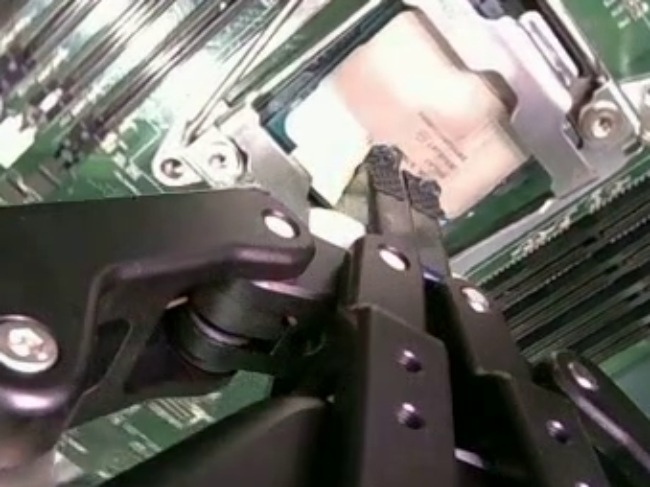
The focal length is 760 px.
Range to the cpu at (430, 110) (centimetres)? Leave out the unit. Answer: 16.2
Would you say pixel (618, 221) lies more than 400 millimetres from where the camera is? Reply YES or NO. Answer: NO
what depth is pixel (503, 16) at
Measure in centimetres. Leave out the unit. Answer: 15.1
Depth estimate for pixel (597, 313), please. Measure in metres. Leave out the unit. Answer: 0.192
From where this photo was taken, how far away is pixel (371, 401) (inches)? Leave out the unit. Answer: 3.2
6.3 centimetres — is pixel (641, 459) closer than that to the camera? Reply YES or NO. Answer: NO
